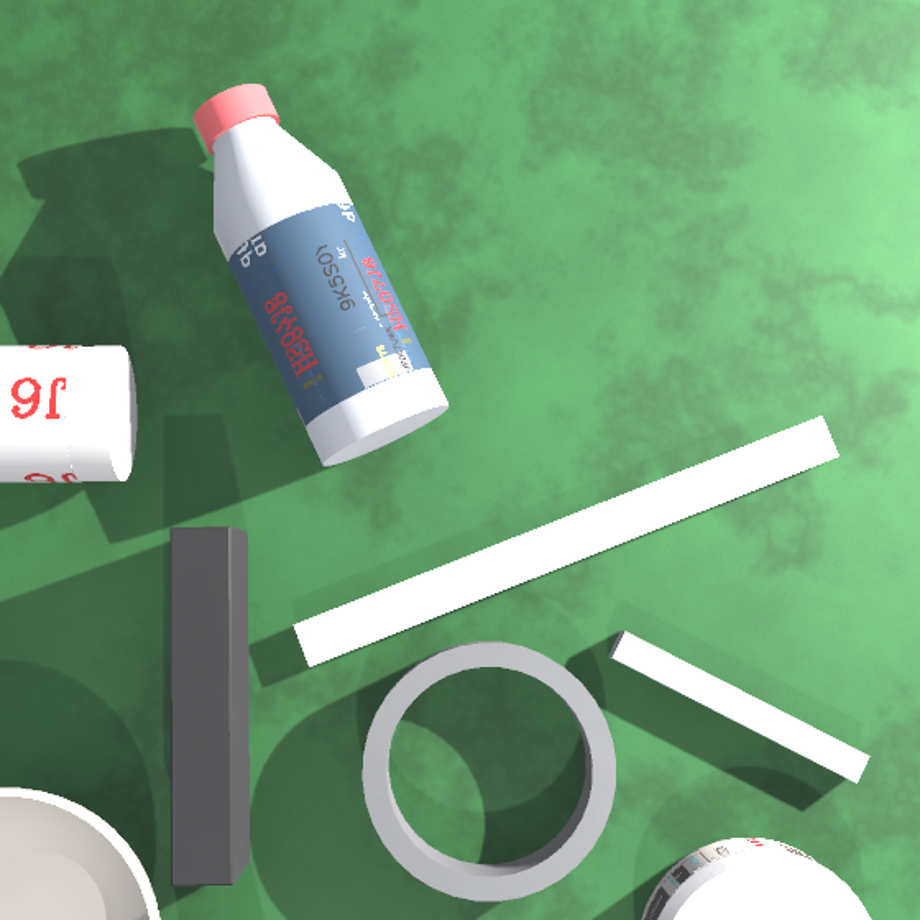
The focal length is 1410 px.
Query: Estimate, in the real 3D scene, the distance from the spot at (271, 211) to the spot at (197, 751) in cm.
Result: 19.4 cm.
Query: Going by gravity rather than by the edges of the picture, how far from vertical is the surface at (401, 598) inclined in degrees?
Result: 90°.
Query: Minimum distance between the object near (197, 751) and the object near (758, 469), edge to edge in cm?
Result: 1.8 cm.
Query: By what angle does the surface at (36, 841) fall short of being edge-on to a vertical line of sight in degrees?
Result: 49°.
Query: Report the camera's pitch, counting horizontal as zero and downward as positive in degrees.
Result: 84°.
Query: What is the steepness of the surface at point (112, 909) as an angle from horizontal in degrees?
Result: 40°.
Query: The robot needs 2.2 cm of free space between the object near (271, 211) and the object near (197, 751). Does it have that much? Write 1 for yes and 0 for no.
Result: 1
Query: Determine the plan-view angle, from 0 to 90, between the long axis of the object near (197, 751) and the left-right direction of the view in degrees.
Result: 89°.
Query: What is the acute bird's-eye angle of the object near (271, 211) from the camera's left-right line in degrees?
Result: 65°.
